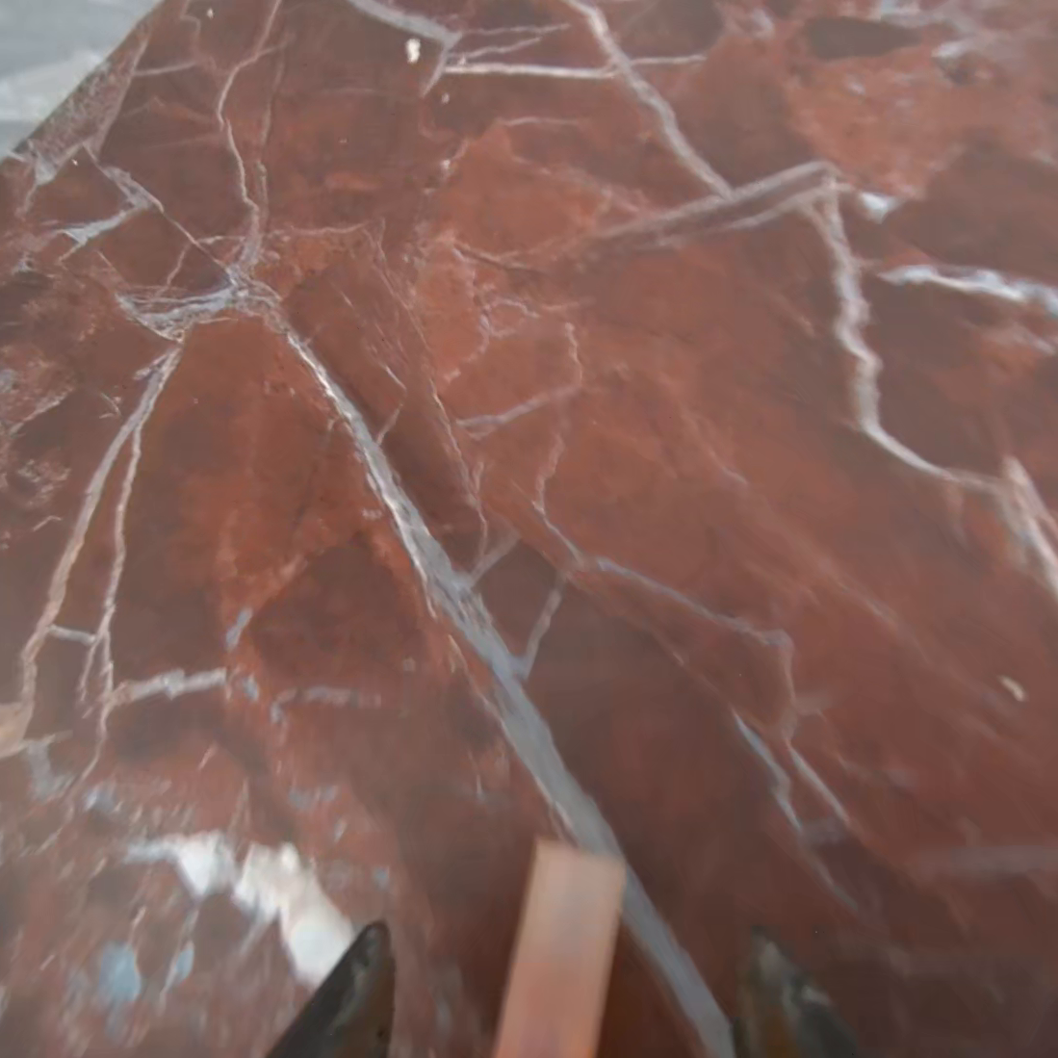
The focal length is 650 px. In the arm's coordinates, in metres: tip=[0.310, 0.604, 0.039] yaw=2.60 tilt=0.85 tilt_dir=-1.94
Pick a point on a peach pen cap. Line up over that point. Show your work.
Peach pen cap: at (557, 990)
Where the gripper would land: (563, 942)
Gap right in the picture ~ -0.002 m
Gap up in the picture ~ -0.007 m
Picture right, in the arm's axes = (cos(yaw), sin(yaw)) = (cos(2.60), sin(2.60)) = (-0.857, 0.516)
Picture up, in the arm's axes = (-sin(yaw), cos(yaw)) = (-0.516, -0.857)
Move = gap right * picture right + gap up * picture up = -0.002 * (-0.857, 0.516) + (-0.007) * (-0.516, -0.857) = (0.005, 0.005) m
Goal = tip + move = (0.310, 0.604) + (0.005, 0.005) = (0.315, 0.609) m
Distance to move = sqrt(0.005**2 + 0.005**2) = 0.007 m
Lined up before the move (within 0.02 m)? 0.007 < 0.02, so yes
